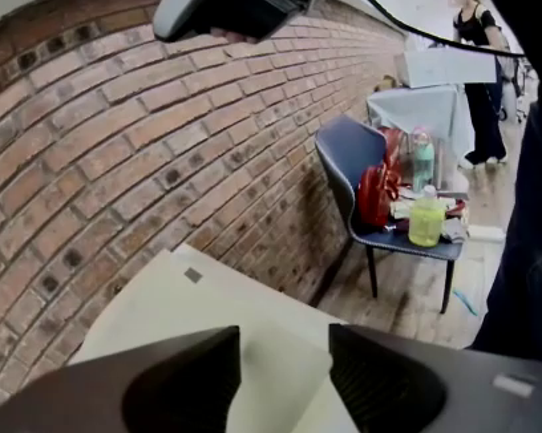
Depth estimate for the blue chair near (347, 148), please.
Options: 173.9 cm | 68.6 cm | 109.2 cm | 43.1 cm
68.6 cm
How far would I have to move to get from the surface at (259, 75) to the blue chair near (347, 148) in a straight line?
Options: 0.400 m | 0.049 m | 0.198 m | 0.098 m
0.400 m
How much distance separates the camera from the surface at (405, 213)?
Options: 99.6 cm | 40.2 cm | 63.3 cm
63.3 cm
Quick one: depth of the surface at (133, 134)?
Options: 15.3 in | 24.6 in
15.3 in
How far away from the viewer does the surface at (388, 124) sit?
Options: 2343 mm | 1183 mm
1183 mm
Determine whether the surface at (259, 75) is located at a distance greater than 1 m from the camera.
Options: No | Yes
No
